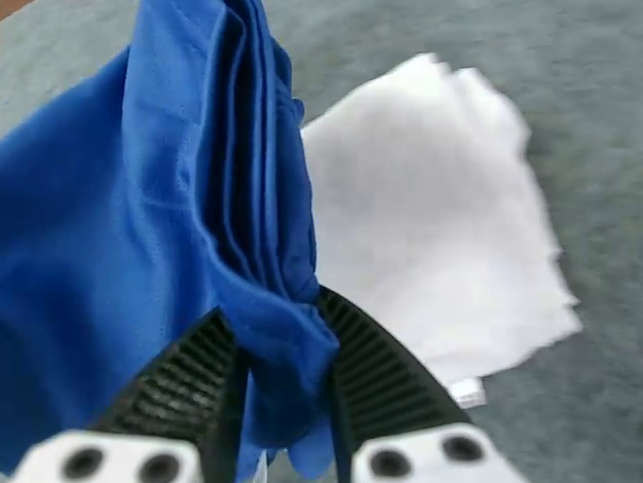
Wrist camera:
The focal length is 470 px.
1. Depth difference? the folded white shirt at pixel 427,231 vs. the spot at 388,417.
around 13.7 cm
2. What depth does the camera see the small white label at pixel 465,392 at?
around 21.8 cm
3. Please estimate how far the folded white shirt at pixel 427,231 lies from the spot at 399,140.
around 4.7 cm
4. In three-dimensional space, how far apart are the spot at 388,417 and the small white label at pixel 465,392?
around 14.6 cm
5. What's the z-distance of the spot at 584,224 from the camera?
around 22.9 cm
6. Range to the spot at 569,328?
around 20.5 cm
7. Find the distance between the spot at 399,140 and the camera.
around 22.7 cm
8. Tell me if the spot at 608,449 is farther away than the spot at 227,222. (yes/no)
yes
